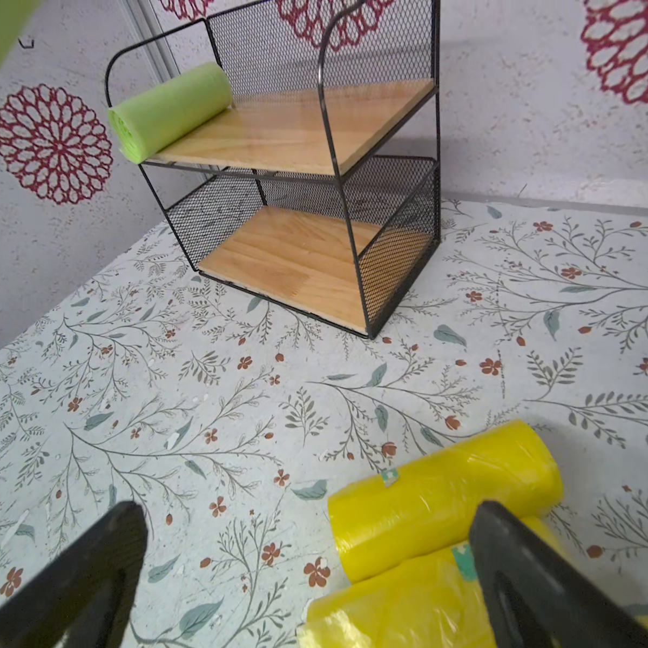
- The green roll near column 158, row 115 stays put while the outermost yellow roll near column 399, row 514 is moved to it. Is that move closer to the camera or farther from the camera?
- Farther.
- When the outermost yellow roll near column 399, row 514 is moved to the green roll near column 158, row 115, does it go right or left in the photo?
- Left.
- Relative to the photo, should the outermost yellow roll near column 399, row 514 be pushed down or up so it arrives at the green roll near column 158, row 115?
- Up.
